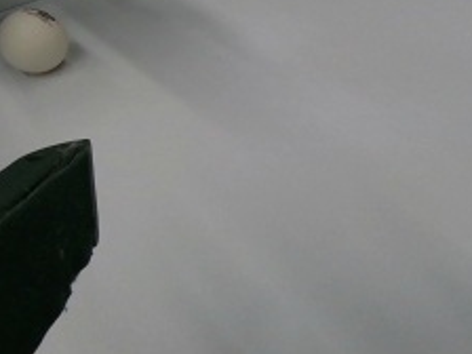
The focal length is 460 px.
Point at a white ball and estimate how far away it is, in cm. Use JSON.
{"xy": [32, 41], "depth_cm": 27.4}
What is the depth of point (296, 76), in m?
0.287
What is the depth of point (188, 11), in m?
0.357
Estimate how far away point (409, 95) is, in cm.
26.9
